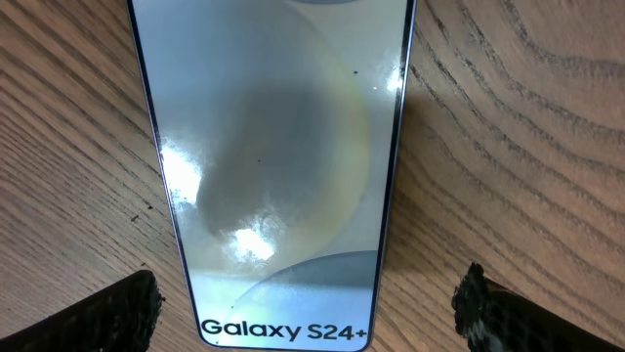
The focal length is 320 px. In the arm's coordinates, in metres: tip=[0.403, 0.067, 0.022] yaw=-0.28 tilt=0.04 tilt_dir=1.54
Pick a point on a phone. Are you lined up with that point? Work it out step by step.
Phone: at (274, 73)
Spot straight below the gripper: (311, 247)
Offset right in the picture ~ -0.011 m
Offset up in the picture ~ 0.059 m
Picture right, in the arm's axes = (cos(yaw), sin(yaw)) = (cos(-0.28), sin(-0.28)) = (0.961, -0.276)
Picture up, in the arm's axes = (-sin(yaw), cos(yaw)) = (0.276, 0.961)
Move = offset right * picture right + offset up * picture up = -0.011 * (0.961, -0.276) + 0.059 * (0.276, 0.961) = (0.006, 0.060) m
Goal = tip + move = (0.403, 0.067) + (0.006, 0.060) = (0.409, 0.127) m
Length of the move = sqrt(0.006**2 + 0.060**2) = 0.060 m
Lined up (within 0.02 m)? 0.060 >= 0.02, so no
